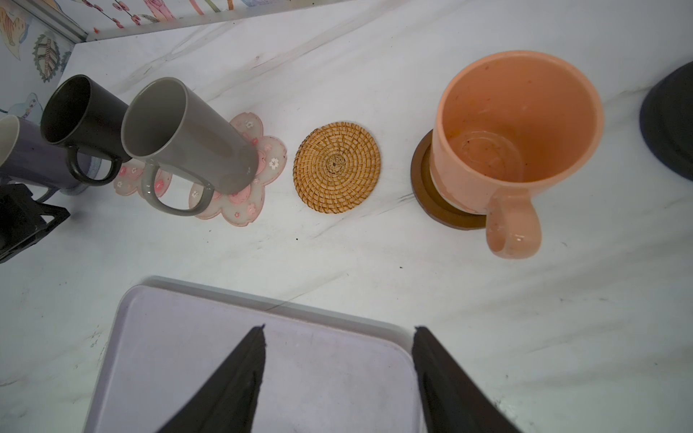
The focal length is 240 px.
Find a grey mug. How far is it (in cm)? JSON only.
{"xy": [164, 114], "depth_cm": 25.7}
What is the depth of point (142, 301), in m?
0.319
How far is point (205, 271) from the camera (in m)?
0.308
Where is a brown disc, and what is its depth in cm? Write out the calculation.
Location: (338, 155)
Edge pixels: (336, 122), (336, 213)
Size in the image = 213 - 122 = 91 px
Real size ≈ 10.6 cm
Depth = focal length · real size / size in the image = 240 · 10.6 / 91 = 28.0 cm
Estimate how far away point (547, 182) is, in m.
0.138
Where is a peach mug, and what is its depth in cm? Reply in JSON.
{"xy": [518, 128], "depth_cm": 20.6}
